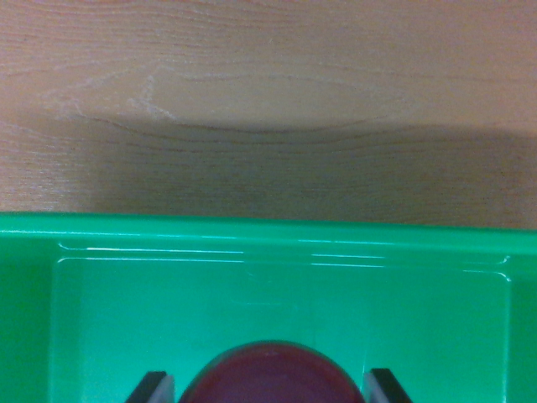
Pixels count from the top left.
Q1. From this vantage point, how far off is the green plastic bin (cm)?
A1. 38.1

